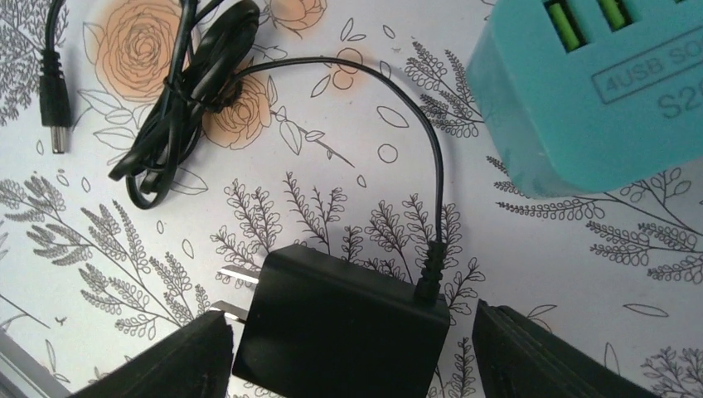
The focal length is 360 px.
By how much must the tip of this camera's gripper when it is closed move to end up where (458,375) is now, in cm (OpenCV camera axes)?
(3.0, 1.8, 1.1)

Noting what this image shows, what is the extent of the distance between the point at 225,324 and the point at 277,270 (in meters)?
0.017

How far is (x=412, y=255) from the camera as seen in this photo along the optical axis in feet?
0.357

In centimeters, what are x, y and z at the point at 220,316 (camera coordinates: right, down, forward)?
(-3.2, 2.7, 8.5)

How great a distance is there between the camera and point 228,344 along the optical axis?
8.5 centimetres

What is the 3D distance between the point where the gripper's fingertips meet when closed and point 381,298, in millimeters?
13

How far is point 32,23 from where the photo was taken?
133mm

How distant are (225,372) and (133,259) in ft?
0.213

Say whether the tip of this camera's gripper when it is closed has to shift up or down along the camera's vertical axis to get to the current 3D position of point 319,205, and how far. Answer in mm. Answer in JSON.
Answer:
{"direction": "up", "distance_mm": 33}

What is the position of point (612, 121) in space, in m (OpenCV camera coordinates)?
(0.053, -0.017, 0.072)

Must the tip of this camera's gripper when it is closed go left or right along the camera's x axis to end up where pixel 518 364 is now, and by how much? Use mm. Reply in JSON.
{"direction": "right", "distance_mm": 30}

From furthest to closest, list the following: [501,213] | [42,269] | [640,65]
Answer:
[42,269]
[501,213]
[640,65]

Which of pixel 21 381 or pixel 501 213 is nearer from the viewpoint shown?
pixel 501 213

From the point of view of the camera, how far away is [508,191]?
0.342 feet

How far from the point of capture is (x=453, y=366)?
0.107m

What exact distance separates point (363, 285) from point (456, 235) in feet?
0.113

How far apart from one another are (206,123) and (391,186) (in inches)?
2.61

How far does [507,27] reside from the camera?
0.076 metres

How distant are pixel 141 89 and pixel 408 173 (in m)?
0.099

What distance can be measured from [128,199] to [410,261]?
10.1 cm

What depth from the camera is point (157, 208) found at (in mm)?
124

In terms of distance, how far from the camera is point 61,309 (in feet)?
0.427

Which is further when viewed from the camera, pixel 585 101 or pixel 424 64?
pixel 424 64

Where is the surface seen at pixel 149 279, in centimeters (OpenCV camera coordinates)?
(-7.1, 2.7, 12.4)

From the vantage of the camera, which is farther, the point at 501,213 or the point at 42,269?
the point at 42,269

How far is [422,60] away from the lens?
0.109 meters

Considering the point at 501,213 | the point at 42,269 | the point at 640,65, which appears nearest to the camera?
the point at 640,65
